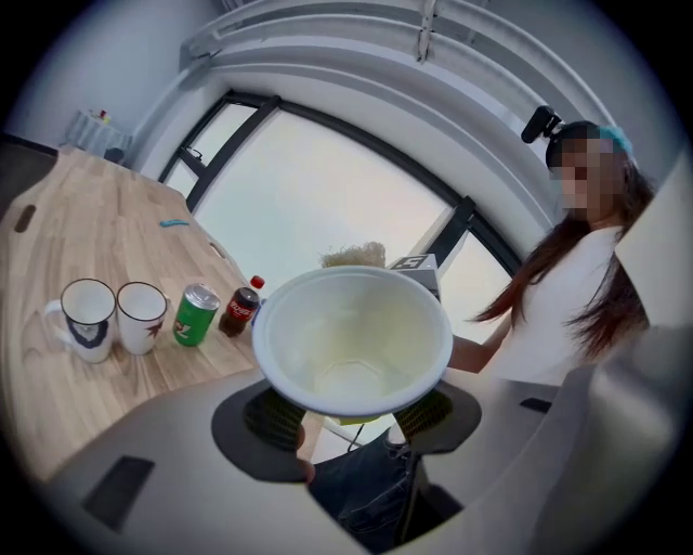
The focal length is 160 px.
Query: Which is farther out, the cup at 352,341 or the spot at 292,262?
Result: spot at 292,262
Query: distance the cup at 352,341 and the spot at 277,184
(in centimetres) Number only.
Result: 121.4
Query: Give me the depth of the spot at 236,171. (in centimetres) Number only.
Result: 101.2
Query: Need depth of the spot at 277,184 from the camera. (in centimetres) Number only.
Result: 98.4
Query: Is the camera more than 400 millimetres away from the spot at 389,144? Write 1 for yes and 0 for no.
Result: 1
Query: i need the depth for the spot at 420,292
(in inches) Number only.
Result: 3.5
